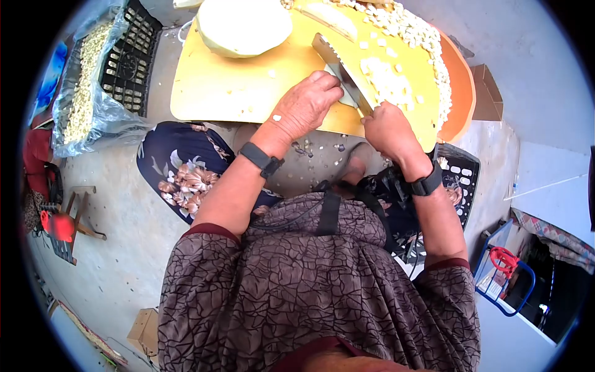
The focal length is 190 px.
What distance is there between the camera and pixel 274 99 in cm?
29.9

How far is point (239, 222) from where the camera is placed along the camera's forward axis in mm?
265

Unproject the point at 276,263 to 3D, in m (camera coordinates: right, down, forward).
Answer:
(-0.045, 0.090, 0.216)

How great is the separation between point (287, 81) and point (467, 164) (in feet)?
2.740

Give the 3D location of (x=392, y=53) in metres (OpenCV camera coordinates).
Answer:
(0.175, -0.301, 0.313)

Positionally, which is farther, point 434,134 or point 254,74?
point 434,134

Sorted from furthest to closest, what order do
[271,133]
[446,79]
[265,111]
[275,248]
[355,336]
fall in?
[446,79] > [265,111] > [271,133] > [275,248] > [355,336]

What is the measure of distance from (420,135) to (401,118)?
0.209m

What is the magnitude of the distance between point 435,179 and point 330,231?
18.4 centimetres

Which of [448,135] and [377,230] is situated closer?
[377,230]

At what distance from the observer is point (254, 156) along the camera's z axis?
0.261 m

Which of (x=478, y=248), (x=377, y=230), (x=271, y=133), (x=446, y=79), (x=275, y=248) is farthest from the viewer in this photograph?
(x=478, y=248)

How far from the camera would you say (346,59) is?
30.8 cm

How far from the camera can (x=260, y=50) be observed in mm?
215

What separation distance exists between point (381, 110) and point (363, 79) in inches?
5.31

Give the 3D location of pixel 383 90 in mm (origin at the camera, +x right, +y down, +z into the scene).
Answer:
(144, -203, 334)

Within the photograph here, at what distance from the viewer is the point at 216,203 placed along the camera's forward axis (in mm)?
244

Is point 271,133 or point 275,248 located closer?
point 275,248

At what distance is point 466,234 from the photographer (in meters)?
1.120

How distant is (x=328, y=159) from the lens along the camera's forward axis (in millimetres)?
670

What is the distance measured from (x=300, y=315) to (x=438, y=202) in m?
0.227

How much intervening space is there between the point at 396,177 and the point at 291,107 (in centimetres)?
19.3

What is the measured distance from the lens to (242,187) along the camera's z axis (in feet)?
0.836
